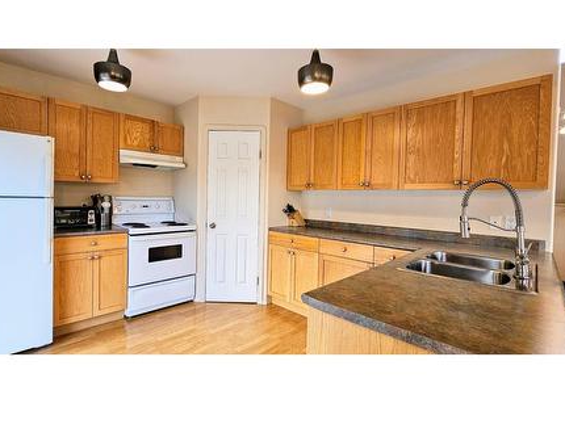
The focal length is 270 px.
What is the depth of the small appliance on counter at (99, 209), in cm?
276.0
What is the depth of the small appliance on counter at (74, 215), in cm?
262.9
